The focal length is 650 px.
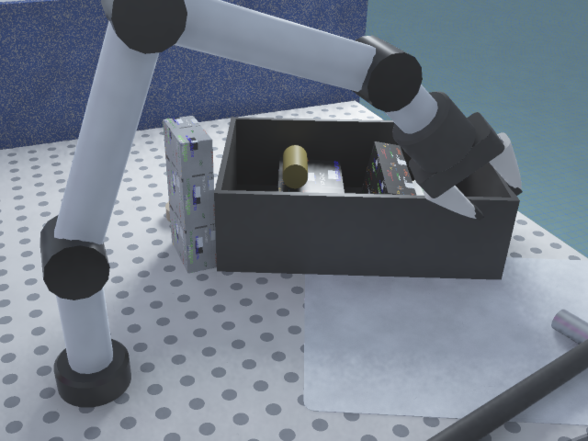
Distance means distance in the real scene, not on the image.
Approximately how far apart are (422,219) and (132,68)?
44.6cm

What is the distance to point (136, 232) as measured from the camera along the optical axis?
3.143 ft

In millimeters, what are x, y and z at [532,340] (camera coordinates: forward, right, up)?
(780, 279, -140)

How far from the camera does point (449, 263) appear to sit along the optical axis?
87.0 centimetres

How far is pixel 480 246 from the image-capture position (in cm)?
85.7

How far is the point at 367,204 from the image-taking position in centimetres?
82.6

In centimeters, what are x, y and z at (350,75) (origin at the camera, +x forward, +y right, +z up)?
(61.7, 5.3, 13.6)

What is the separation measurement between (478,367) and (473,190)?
0.339 metres

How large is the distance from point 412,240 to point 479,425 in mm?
279

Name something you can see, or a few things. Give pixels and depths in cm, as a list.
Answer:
- cylinder (295,166): 92.1 cm
- box (190,192): 81.4 cm

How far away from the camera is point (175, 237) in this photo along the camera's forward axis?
910 millimetres

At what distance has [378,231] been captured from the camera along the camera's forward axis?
84.6 centimetres

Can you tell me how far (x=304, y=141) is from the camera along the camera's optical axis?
105.4 cm

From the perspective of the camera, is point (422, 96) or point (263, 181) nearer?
point (422, 96)

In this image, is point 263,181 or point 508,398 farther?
point 263,181

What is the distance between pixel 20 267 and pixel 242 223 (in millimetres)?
313

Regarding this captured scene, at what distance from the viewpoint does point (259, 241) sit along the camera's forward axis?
85.3cm

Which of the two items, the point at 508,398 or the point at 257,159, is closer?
the point at 508,398
